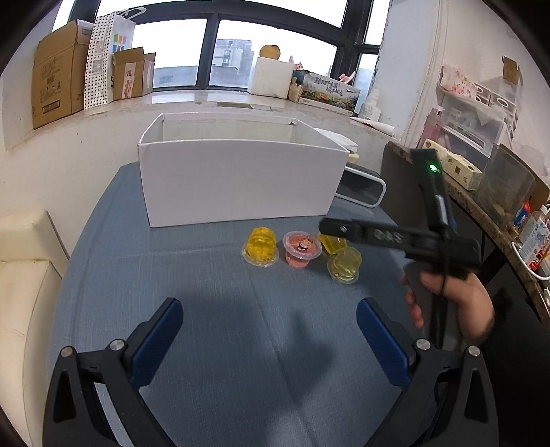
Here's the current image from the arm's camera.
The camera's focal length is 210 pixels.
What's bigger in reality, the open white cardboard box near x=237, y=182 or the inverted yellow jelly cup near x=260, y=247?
The open white cardboard box.
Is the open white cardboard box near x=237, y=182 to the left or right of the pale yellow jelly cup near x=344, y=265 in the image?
Left.
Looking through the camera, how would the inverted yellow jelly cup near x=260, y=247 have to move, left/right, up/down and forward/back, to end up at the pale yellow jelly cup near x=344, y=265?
10.4 cm to the right, 2.3 cm down and 0.7 cm forward.
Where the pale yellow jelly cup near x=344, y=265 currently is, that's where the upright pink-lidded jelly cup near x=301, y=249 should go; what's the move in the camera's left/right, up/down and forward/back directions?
5.7 cm to the right, 2.0 cm down and 1.2 cm forward.
